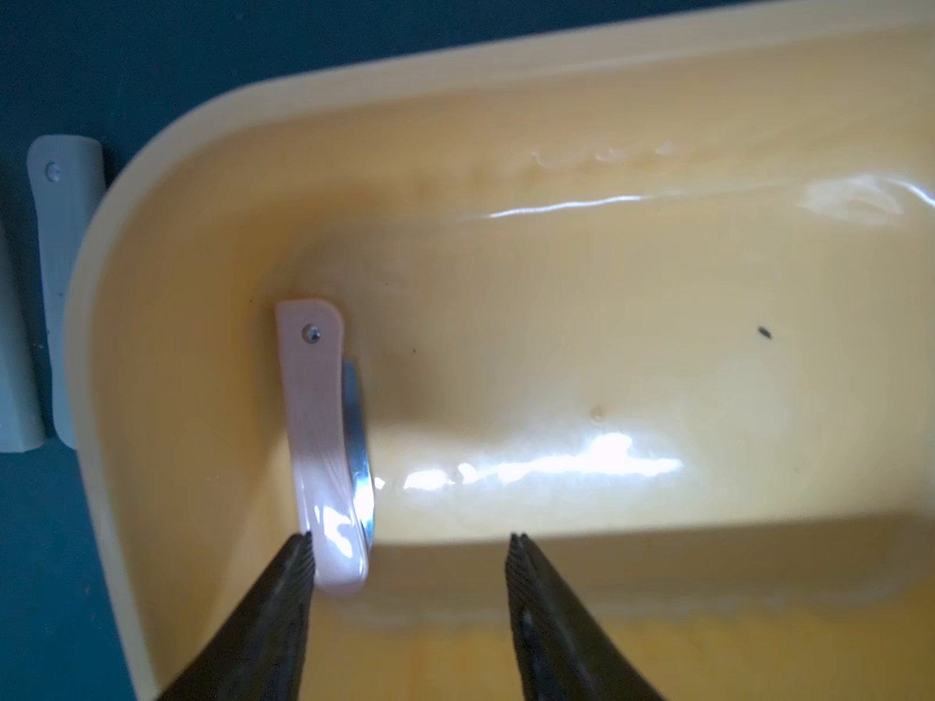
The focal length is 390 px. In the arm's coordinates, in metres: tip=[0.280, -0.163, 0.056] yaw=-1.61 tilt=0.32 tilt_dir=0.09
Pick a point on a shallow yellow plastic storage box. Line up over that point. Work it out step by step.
Shallow yellow plastic storage box: at (634, 237)
Spot straight below the gripper: (419, 480)
Offset right in the picture ≈ 0.066 m
Offset up in the picture ≈ 0.076 m
Picture right, in the arm's axes = (cos(yaw), sin(yaw)) = (cos(-1.61), sin(-1.61)) = (-0.039, -0.999)
Picture up, in the arm's axes = (-sin(yaw), cos(yaw)) = (0.999, -0.039)
Move = offset right × picture right + offset up × picture up = 0.066 × (-0.039, -0.999) + 0.076 × (0.999, -0.039) = (0.073, -0.069) m
New position = tip + move = (0.280, -0.163) + (0.073, -0.069) = (0.353, -0.232) m
Length of the move = √(0.073² + (-0.069)²) = 0.100 m
Lined up already (within 0.02 m)? 0.100 ≥ 0.02, so no
